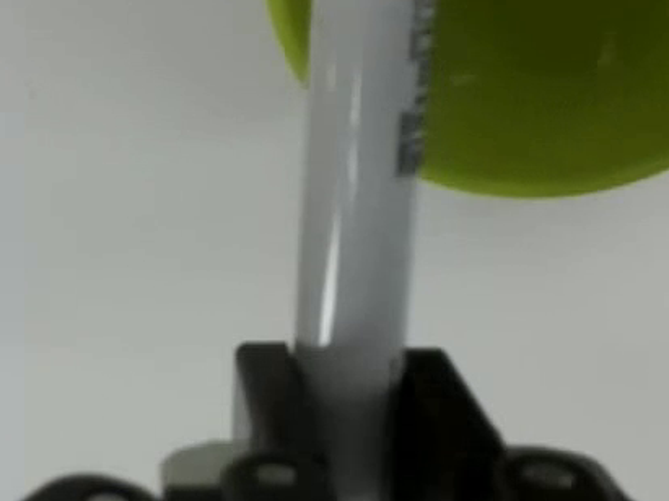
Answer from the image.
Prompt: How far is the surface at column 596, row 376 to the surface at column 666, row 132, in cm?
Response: 18.0 cm.

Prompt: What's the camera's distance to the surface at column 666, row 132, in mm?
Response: 214 mm.

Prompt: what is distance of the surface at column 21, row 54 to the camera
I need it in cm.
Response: 33.2 cm.

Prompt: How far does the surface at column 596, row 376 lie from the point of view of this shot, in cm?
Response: 38.2 cm.

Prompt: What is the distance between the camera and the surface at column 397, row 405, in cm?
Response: 16.5 cm.

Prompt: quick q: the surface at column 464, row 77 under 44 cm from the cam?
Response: Yep.

